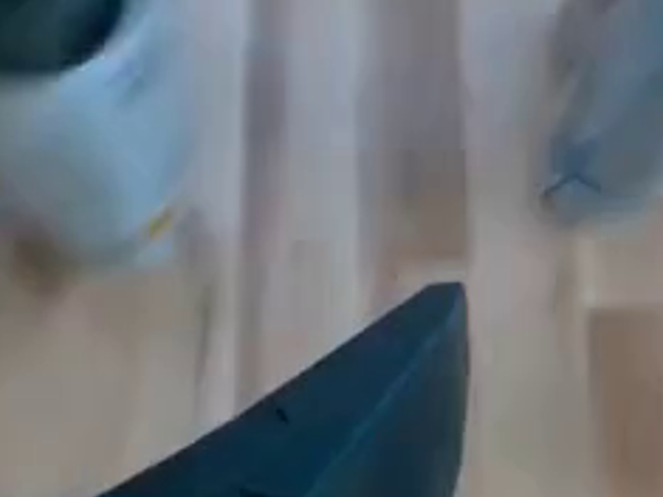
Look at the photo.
I need the actual distance from the spot at pixel (69, 348) to the spot at pixel (193, 306), not the on-screen one.
a: 8.8 cm b: 1.9 cm c: 4.1 cm
c

camera to the spot at pixel (184, 306) distance pls
a: 19.3 cm b: 35.3 cm
b

In this picture, how far from the camera is the spot at pixel (272, 362)?
a: 51.5 cm b: 34.9 cm
b

Please estimate how far the spot at pixel (272, 362) lies from the spot at pixel (320, 74).
a: 8.1 cm b: 11.6 cm c: 5.6 cm
b

Depth estimate for the spot at pixel (94, 210), please.
a: 28.9 cm b: 57.6 cm
a

Where along the depth axis is the spot at pixel (193, 306), counting from the camera?
a: 58.3 cm b: 35.3 cm
b

